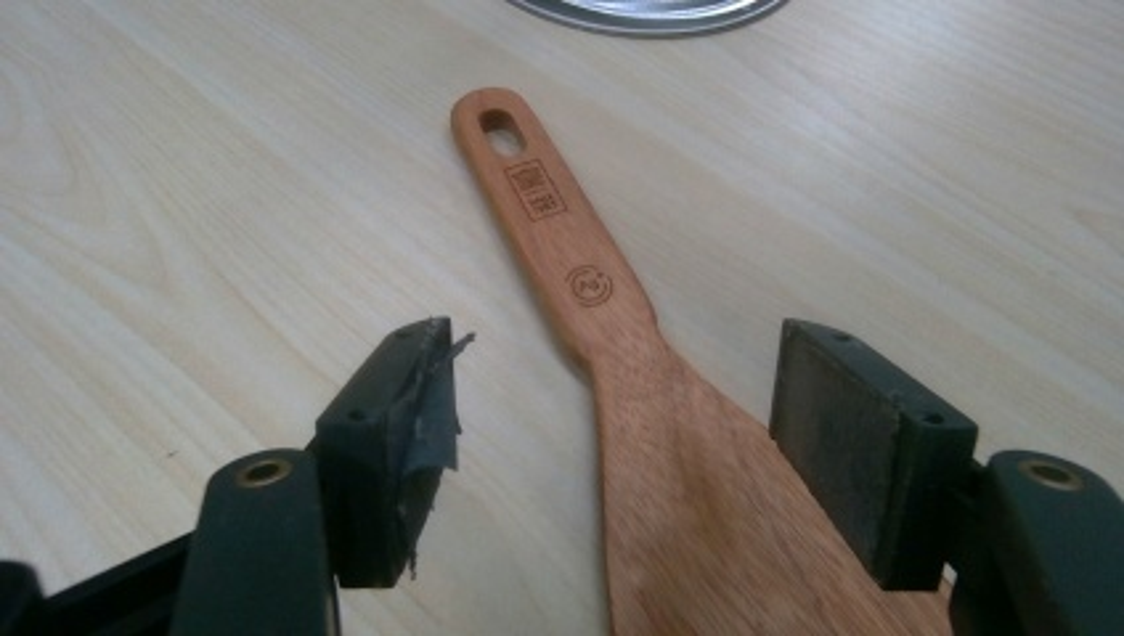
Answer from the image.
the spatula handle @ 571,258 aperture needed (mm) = 24
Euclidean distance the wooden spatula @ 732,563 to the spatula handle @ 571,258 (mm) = 78
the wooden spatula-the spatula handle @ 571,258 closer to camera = wooden spatula
